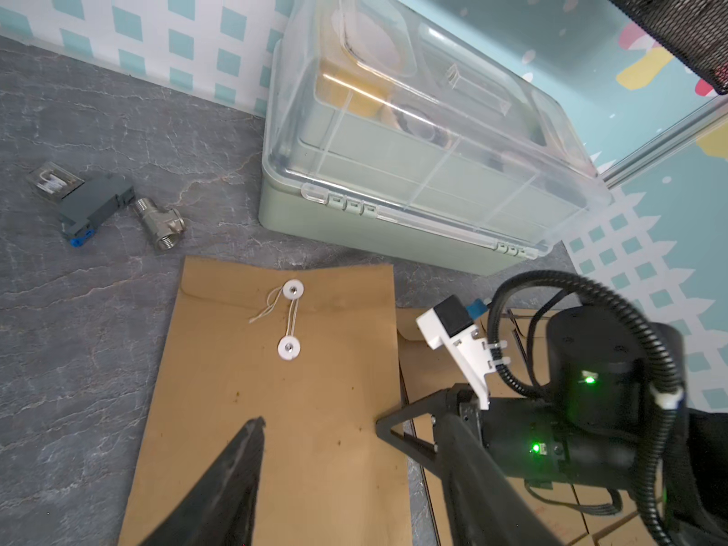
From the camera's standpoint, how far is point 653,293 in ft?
2.246

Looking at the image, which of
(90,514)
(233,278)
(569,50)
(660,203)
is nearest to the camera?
(90,514)

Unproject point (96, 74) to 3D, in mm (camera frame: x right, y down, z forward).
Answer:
(-332, -229, 356)

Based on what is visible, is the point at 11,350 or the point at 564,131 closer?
the point at 11,350

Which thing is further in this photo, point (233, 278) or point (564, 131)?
point (564, 131)

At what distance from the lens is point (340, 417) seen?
1.065ft

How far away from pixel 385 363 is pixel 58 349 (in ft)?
0.995

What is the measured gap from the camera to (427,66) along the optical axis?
30.8 cm

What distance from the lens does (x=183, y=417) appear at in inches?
10.28

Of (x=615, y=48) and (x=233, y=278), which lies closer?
(x=233, y=278)

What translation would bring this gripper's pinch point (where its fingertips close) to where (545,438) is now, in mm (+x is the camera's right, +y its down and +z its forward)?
(130, 60, 125)

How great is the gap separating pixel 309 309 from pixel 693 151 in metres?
0.840

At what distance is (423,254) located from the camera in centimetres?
44.5

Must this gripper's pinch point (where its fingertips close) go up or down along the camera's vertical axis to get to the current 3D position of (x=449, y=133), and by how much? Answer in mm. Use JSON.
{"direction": "up", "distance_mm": 169}

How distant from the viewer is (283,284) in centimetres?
35.8

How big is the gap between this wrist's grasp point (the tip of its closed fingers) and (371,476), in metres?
0.263

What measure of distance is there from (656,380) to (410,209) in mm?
238

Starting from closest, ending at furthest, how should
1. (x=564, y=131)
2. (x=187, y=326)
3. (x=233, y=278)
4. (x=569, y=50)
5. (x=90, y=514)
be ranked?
(x=90, y=514) → (x=187, y=326) → (x=233, y=278) → (x=564, y=131) → (x=569, y=50)

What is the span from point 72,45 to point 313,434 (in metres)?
0.546

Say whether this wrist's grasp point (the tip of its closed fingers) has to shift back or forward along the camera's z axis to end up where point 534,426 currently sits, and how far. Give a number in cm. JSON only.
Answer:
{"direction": "forward", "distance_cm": 13.1}

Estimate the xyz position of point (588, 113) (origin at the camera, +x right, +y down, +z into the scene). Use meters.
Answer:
(0.431, -0.288, 0.599)

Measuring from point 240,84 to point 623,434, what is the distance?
1.817 ft

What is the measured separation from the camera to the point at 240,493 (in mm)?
78

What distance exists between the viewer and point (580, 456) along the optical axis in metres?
0.211

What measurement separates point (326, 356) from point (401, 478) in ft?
0.460

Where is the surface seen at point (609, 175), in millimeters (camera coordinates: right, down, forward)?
(585, -219, 753)

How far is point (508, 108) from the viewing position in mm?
362
